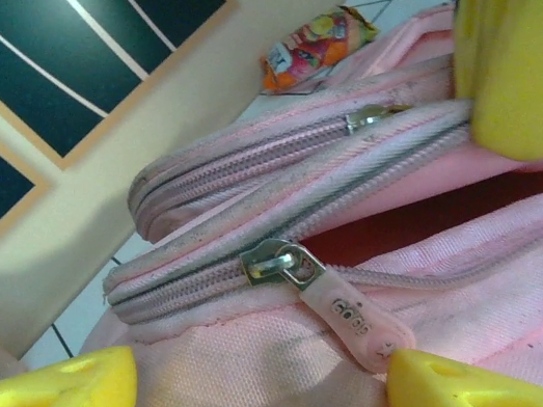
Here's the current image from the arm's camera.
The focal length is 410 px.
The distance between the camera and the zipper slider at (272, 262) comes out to 8.8 cm.
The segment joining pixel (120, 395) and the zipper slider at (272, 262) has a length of 4.2 cm.
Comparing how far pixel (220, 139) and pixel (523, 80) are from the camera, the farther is pixel (220, 139).
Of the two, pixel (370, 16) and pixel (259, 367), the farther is pixel (370, 16).
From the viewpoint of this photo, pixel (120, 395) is 8.2 cm away.
